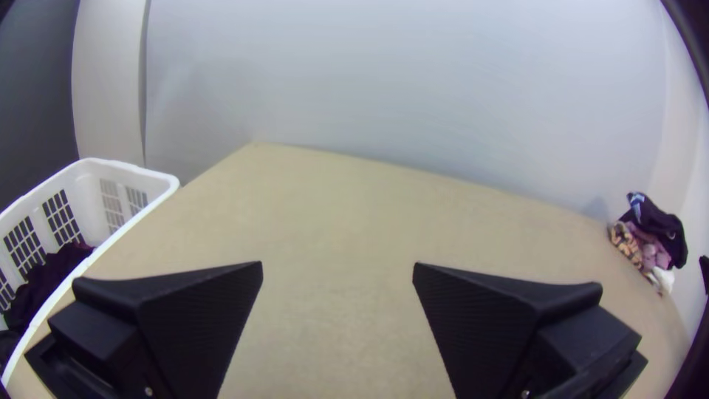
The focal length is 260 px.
<question>Relative to the camera, is the spot at (338, 283) nearer than the spot at (293, 144)? Write 1 for yes and 0 for no.</question>
<answer>1</answer>
<question>Okay, the spot at (340, 114) versus the spot at (296, 232): which one's closer to the camera?</question>
<answer>The spot at (296, 232) sits closer.</answer>
<question>Tell me if the spot at (508, 26) is beyond 33 in from the camera. Write 1 for yes and 0 for no.</question>
<answer>0</answer>
<question>What's the camera depth reading for the spot at (199, 162), in inches?</question>
<answer>Estimated at 23.3 in.</answer>
<question>Please report the distance between the lens and the spot at (405, 386). Use inches.</question>
<answer>It's roughly 5.5 in from the lens.</answer>
<question>How far apart are the spot at (199, 162) and the spot at (405, 386) in real space, point to point, in inches?</question>
<answer>approx 25.7 in</answer>
